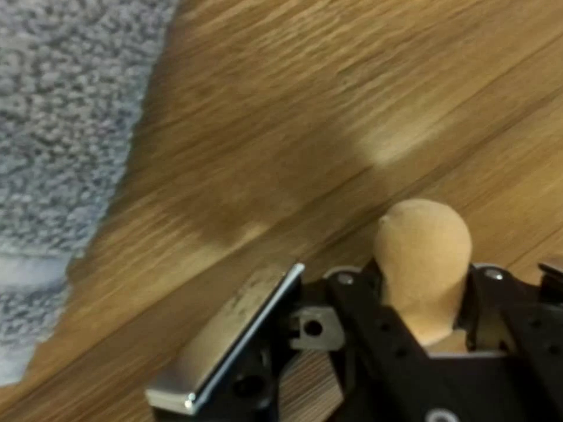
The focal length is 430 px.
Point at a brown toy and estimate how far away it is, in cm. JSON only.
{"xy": [424, 244], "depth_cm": 13.2}
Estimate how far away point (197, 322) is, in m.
0.159
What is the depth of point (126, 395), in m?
0.160
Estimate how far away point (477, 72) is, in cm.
16.3
